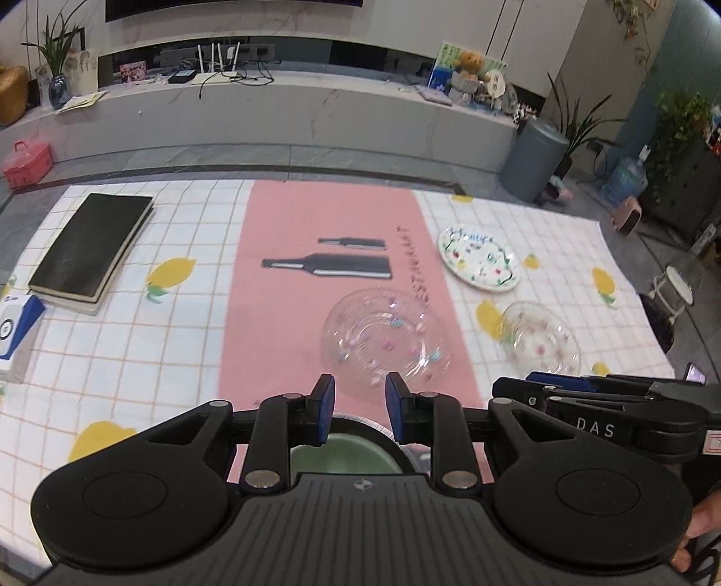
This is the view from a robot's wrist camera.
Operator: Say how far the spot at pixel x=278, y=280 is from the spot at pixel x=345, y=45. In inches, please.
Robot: approx. 58.3 in
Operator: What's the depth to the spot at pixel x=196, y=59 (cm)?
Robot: approx. 113.1 cm
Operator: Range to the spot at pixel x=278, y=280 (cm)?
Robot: approx. 41.7 cm
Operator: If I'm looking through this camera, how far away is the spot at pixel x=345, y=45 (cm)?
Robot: approx. 127.8 cm
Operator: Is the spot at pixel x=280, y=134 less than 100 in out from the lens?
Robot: yes
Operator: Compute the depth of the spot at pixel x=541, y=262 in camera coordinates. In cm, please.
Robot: approx. 55.7 cm
